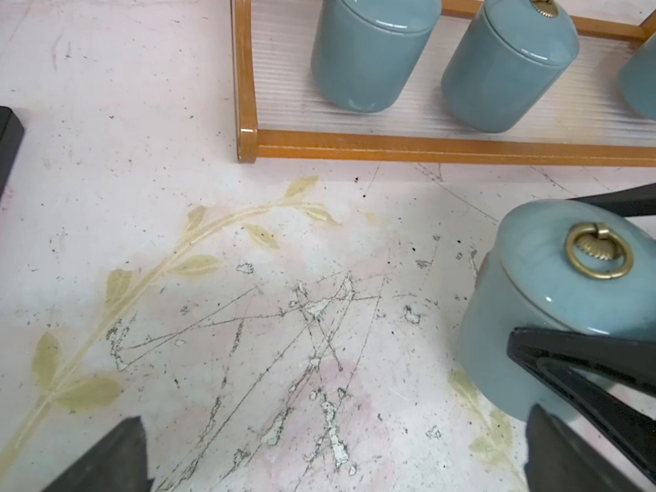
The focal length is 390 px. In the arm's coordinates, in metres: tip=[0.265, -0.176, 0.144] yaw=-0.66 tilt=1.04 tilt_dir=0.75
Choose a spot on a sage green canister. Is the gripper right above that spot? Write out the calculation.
Sage green canister: at (517, 47)
Spot straight below the gripper: (276, 458)
Gap right in the picture ≈ 0.132 m
Gap up in the picture ≈ 0.220 m
Picture right, in the arm's axes = (cos(yaw), sin(yaw)) = (cos(-0.66), sin(-0.66)) = (0.790, -0.613)
Picture up, in the arm's axes = (-sin(yaw), cos(yaw)) = (0.613, 0.790)
Move = gap right * picture right + gap up * picture up = 0.132 * (0.790, -0.613) + 0.220 * (0.613, 0.790) = (0.239, 0.093) m
New position = tip + move = (0.265, -0.176) + (0.239, 0.093) = (0.504, -0.083) m
Length of the move = sqrt(0.239^2 + 0.093^2) = 0.256 m
Lined up (within 0.02 m)? 0.256 >= 0.02, so no
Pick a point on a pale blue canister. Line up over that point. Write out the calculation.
Pale blue canister: at (380, 13)
Spot straight below the gripper: (276, 458)
Gap right in the picture ≈ 0.034 m
Gap up in the picture ≈ 0.212 m
Picture right, in the arm's axes = (cos(yaw), sin(yaw)) = (cos(-0.66), sin(-0.66)) = (0.790, -0.613)
Picture up, in the arm's axes = (-sin(yaw), cos(yaw)) = (0.613, 0.790)
Move = gap right * picture right + gap up * picture up = 0.034 * (0.790, -0.613) + 0.212 * (0.613, 0.790) = (0.157, 0.147) m
New position = tip + move = (0.265, -0.176) + (0.157, 0.147) = (0.422, -0.029) m
Length of the move = sqrt(0.157^2 + 0.147^2) = 0.215 m
Lined up before the move (within 0.02 m)? 0.215 >= 0.02, so no
